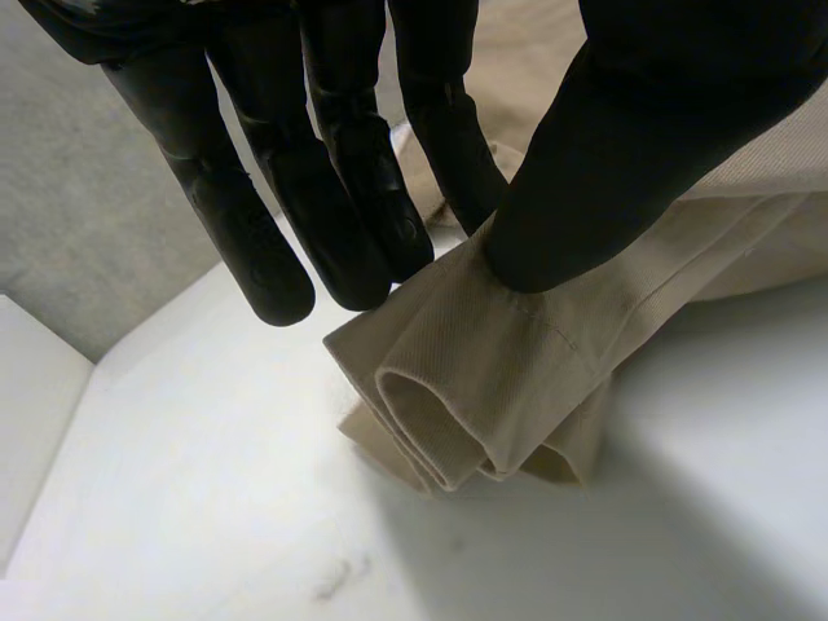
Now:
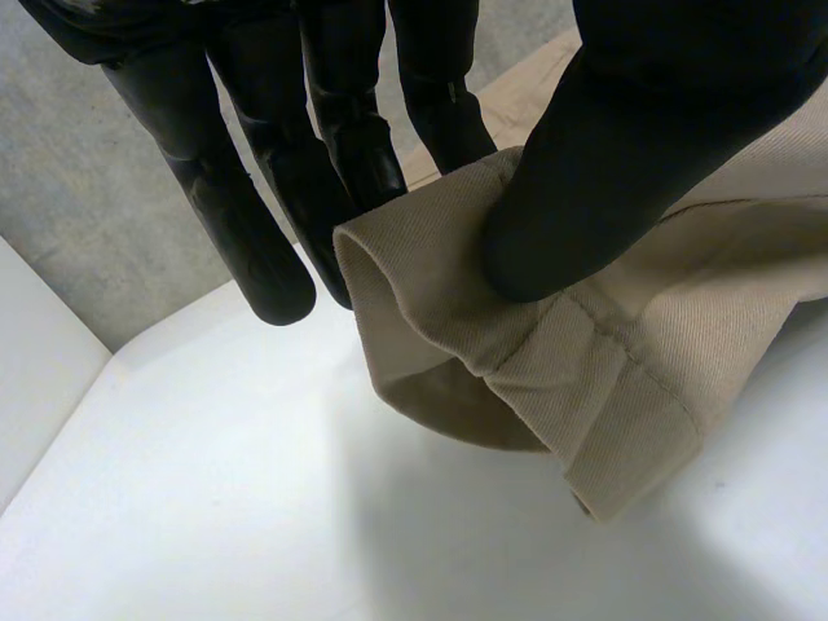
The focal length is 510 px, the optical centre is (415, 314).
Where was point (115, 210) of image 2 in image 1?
[77, 224]
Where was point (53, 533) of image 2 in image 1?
[92, 513]
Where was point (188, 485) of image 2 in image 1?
[211, 446]
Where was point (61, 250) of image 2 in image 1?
[28, 271]
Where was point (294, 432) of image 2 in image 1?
[297, 385]
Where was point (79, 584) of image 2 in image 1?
[133, 539]
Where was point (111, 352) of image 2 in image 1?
[93, 363]
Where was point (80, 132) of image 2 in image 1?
[30, 152]
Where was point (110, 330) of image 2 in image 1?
[88, 342]
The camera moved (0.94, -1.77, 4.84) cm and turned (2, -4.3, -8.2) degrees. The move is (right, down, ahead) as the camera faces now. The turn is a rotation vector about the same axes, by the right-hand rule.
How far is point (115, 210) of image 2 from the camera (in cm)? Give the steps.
Same point in image 1: (77, 224)
Lens distortion: small
Without the rotation = (77, 224) rotated by (-2, 4.3, 8.2) degrees = (145, 204)
Shift in x = 145 − 115 = 30 px
Pixels from centre = 145 − 415 = -270 px
Depth = (focal length × move right − pixels from centre × move ahead) / shift = (510 × 0.94 − (-270) × 4.84) / 30 = (479.4 − (-1306.8)) / 30 = 1786.2 / 30 = 59.5 cm
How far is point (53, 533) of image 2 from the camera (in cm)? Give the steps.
Same point in image 1: (92, 513)
Lens distortion: small
Without the rotation = (92, 513) rotated by (-2, 4.3, 8.2) degrees = (115, 480)
Shift in x = 115 − 53 = 62 px
Pixels from centre = 115 − 415 = -300 px
Depth = (focal length × move right − pixels from centre × move ahead) / shift = (510 × 0.94 − (-300) × 4.84) / 62 = (479.4 − (-1452)) / 62 = 1931.4 / 62 = 31.2 cm
